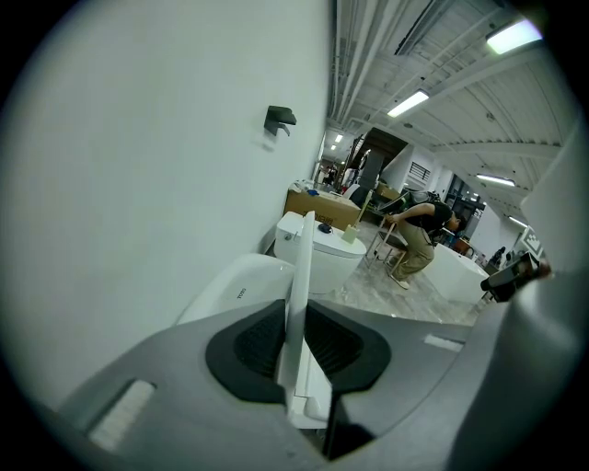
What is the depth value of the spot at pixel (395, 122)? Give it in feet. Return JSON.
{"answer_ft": 8.5}
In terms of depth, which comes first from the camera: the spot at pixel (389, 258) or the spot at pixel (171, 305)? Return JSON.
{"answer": "spot at pixel (171, 305)"}
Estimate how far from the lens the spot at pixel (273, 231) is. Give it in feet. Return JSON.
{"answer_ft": 4.6}
